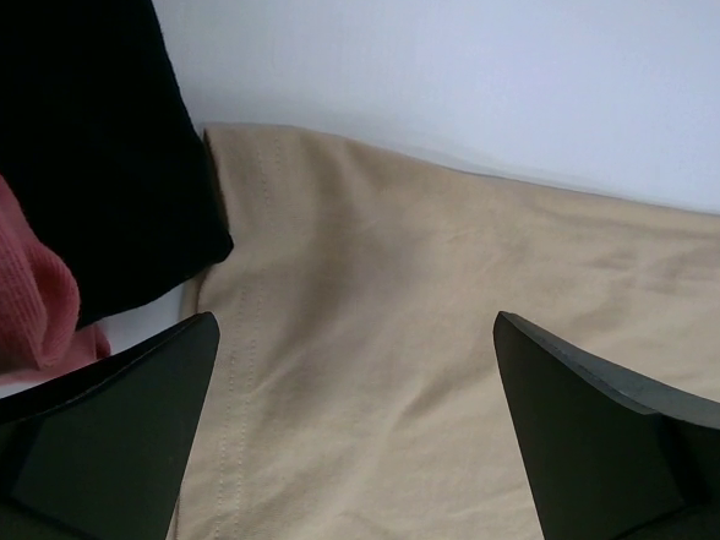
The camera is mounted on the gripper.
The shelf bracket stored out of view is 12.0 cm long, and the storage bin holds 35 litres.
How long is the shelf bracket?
The shelf bracket is 12.0 cm long.
In this picture, how far from the camera is the tan cloth at [456, 249]? Answer in a sentence.
Seen from the camera, the tan cloth at [456, 249] lies at a depth of 19.0 cm.
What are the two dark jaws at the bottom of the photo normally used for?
They are normally used for gripping and picking things up.
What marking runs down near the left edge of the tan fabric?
Two parallel lines of stitching run down near its left edge.
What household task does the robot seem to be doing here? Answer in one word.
Laundry
How far away does the point at [266, 394] sit from the point where this was shot? Answer in a sentence.
The depth of the point at [266, 394] is 17.9 cm.
